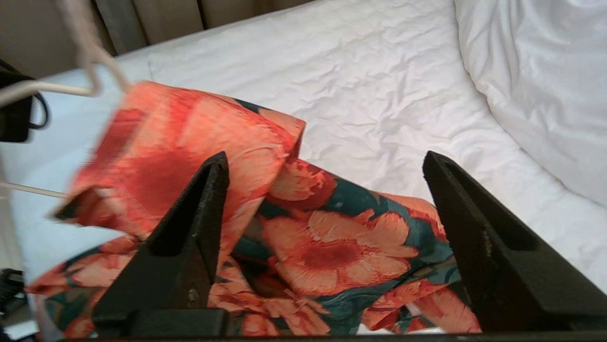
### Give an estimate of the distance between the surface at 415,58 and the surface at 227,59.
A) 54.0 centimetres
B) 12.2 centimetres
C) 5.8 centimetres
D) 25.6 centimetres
A) 54.0 centimetres

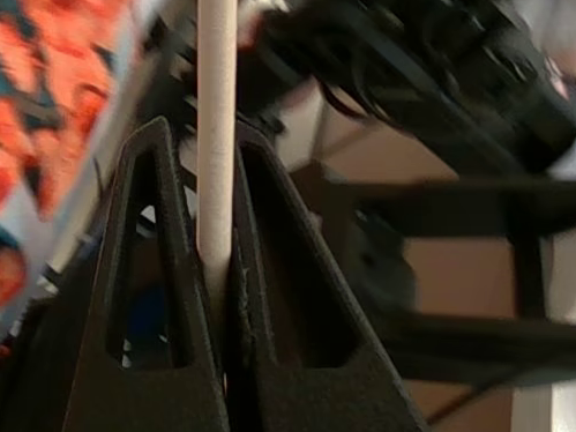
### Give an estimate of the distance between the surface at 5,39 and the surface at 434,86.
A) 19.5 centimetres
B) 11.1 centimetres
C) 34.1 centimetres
C) 34.1 centimetres

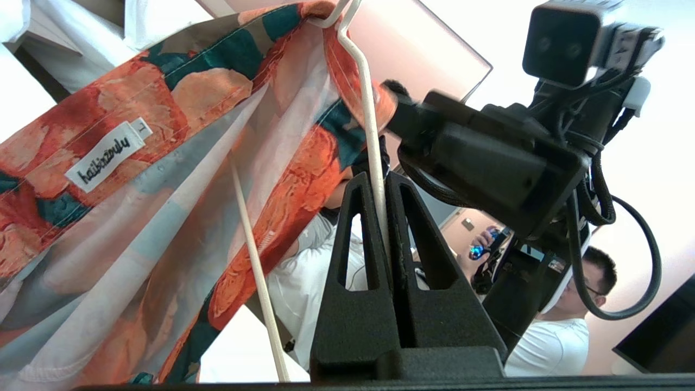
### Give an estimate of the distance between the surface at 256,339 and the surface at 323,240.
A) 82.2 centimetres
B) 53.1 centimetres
A) 82.2 centimetres

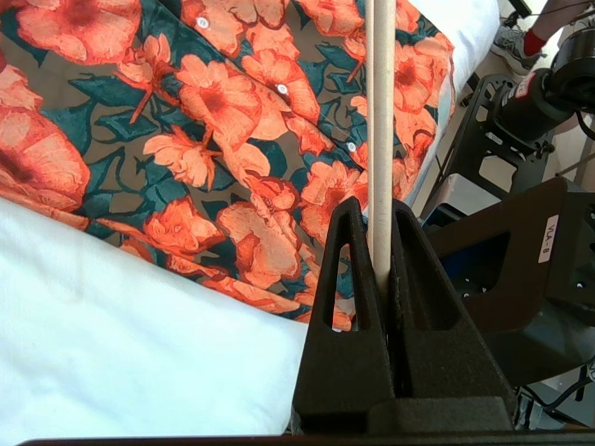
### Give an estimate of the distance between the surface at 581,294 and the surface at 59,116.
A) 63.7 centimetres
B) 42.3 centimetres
B) 42.3 centimetres

